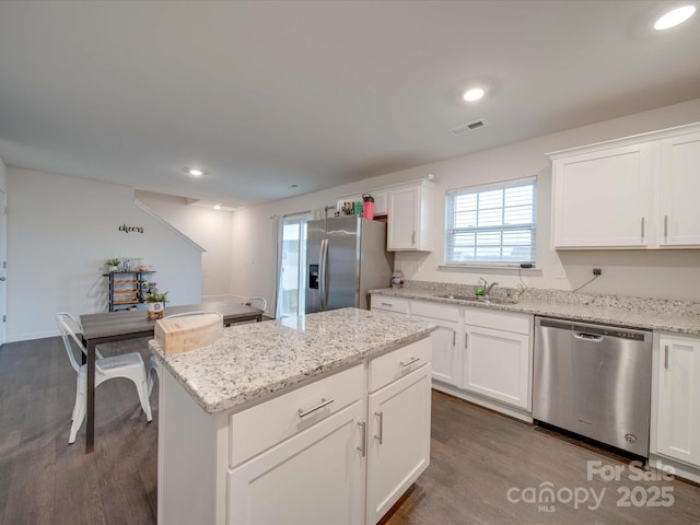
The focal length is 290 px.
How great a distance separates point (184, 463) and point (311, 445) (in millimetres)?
430

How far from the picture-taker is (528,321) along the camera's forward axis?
7.42ft

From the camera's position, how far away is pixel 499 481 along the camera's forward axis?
1691 mm

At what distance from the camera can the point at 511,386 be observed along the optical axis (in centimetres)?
236

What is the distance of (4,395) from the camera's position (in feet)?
8.27

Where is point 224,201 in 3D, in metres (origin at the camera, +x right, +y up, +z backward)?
(-2.68, 1.30, -6.23)

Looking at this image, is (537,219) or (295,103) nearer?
(295,103)

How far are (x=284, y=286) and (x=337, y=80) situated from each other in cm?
456

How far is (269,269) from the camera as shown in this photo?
6305 mm

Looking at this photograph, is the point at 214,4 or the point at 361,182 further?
the point at 361,182

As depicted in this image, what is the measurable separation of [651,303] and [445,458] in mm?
1914

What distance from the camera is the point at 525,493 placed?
1.61m

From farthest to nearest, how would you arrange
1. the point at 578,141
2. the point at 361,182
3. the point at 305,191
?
the point at 305,191 > the point at 361,182 > the point at 578,141

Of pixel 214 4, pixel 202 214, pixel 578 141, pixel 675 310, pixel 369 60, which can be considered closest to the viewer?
pixel 214 4

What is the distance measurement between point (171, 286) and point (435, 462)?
5347 mm

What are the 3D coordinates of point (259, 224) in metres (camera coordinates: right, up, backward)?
(-2.05, 0.86, -6.63)

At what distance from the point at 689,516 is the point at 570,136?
2.64 metres

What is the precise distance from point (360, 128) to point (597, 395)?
8.92 ft

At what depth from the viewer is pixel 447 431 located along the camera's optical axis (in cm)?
219

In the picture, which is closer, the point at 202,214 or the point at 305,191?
the point at 305,191

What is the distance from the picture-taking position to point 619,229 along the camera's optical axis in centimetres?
213

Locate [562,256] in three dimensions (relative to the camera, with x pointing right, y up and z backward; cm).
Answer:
(188, 5, -258)

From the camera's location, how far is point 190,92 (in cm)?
208
